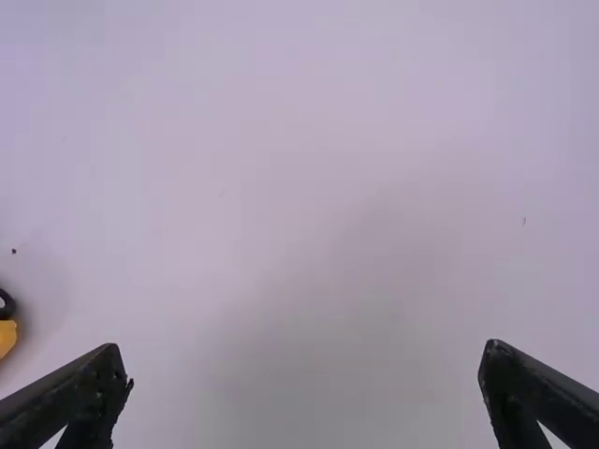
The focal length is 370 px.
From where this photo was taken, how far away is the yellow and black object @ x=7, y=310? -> 174 mm
